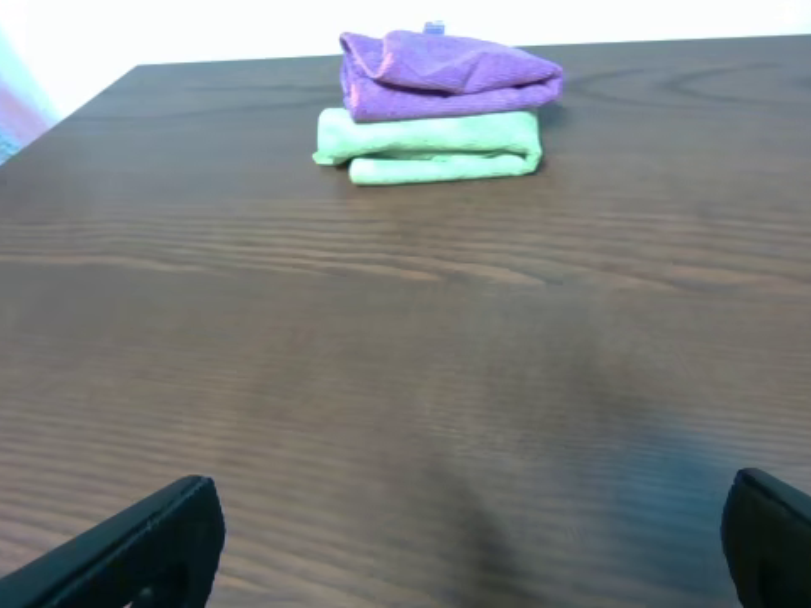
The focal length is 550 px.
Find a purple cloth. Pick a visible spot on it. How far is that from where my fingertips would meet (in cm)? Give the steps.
Where the fingertips would meet: pixel (456, 499), depth: about 9.5 cm
Purple cloth: pixel (414, 75), depth: about 36.6 cm
Ahead = object depth - fingertip depth = 36.6 - 9.5 = 27.1 cm
Right of the fingertips: about -3.1 cm
Down from the fingertips: about -18.8 cm
Straight-line distance = sqrt(ahead^2 + right^2 + down^2) = sqrt(27.1^2 + (-3.1)^2 + (-18.8)^2) = 33.1 cm
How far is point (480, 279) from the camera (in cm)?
32.8
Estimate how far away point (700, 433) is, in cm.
24.3
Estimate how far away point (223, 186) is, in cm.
43.5
